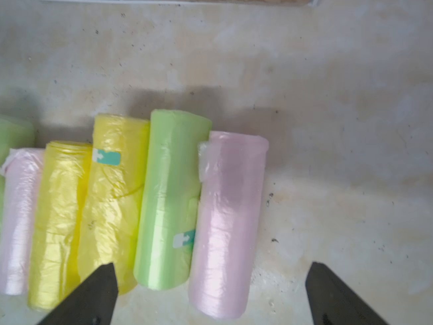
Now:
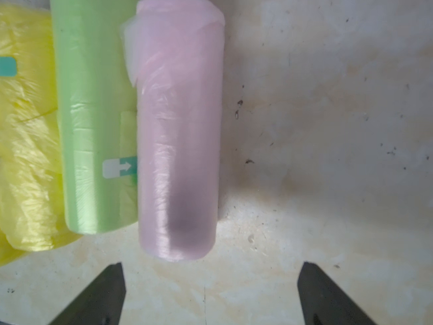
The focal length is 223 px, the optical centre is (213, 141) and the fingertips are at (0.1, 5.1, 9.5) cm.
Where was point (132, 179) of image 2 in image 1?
[189, 248]
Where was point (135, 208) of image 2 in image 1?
[188, 270]
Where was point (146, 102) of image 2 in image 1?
[212, 199]
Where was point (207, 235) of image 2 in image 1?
[242, 300]
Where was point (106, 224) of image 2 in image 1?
[168, 283]
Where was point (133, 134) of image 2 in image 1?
[195, 215]
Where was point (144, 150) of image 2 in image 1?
[205, 231]
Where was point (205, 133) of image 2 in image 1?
[251, 224]
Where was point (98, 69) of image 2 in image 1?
[180, 172]
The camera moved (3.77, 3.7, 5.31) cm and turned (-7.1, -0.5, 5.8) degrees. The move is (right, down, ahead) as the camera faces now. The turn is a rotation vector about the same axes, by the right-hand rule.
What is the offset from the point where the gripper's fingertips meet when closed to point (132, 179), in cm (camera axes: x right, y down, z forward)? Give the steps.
In image 1: (189, 248)
Lens distortion: small
Corrected for the turn = (189, 248) rotated by (7.1, 0.5, -5.8) degrees = (201, 217)
Disparity in x = 201 − 132 = 69 px
Pixels from centre = 201 − 213 = -12 px
Depth = (focal length × move right − pixels from centre × move ahead) / disparity = (223 × 3.77 − (-12) × 5.31) / 69 = (840.71 − (-63.72)) / 69 = 904.43 / 69 = 13.1 cm
Right of the camera = (x − centre x) × depth / focal length = (132 − 213) × 13.1 / 223 = -4.8 cm
Down from the camera = (y − centre y) × depth / focal length = (179 − 141) × 13.1 / 223 = 2.2 cm
From the fingertips = (right, down, depth) − fingertips = (-4.8, 2.2, 13.1) − (0.1, 5.1, 9.5) = (-4.9, -2.9, 3.6) cm
Between the fingers? no
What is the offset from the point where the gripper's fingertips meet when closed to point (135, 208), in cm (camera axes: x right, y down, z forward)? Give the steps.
In image 1: (188, 270)
Lens distortion: small
Corrected for the turn = (188, 270) rotated by (7.1, 0.5, -5.8) degrees = (202, 237)
Disparity in x = 202 − 135 = 67 px
Pixels from centre = 202 − 213 = -11 px
Depth = (focal length × move right − pixels from centre × move ahead) / disparity = (223 × 3.77 − (-11) × 5.31) / 67 = (840.71 − (-58.41)) / 67 = 899.12 / 67 = 13.4 cm
Right of the camera ≈ -4.7 cm
Down from the camera ≈ 3.7 cm
From the fingertips = (right, down, depth) − fingertips = (-4.7, 3.7, 13.4) − (0.1, 5.1, 9.5) = (-4.8, -1.4, 3.9) cm
Between the fingers? no
